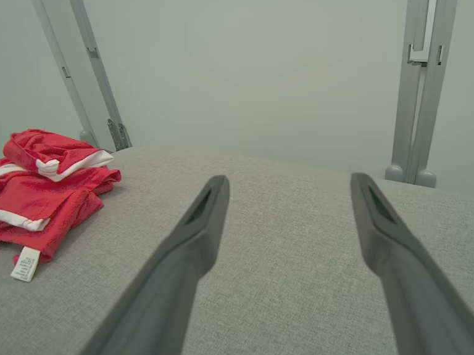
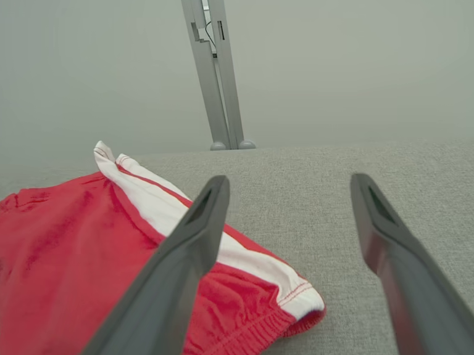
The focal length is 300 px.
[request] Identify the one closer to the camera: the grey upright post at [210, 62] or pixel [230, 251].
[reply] Pixel [230, 251].
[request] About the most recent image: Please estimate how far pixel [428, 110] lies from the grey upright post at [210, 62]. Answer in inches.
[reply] 18.5 in.
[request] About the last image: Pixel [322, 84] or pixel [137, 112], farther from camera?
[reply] Pixel [137, 112].
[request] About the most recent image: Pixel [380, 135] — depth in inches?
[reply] 25.3 in.
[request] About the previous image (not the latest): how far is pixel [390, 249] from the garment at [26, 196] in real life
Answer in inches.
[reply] 16.1 in.
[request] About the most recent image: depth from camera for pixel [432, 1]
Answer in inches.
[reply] 19.1 in.
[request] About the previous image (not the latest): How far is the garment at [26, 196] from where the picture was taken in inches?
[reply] 14.9 in.
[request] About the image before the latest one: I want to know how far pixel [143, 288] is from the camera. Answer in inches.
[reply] 2.8 in.
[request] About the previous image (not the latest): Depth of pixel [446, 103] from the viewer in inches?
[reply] 20.9 in.
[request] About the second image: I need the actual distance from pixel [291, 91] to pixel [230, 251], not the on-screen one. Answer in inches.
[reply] 19.7 in.
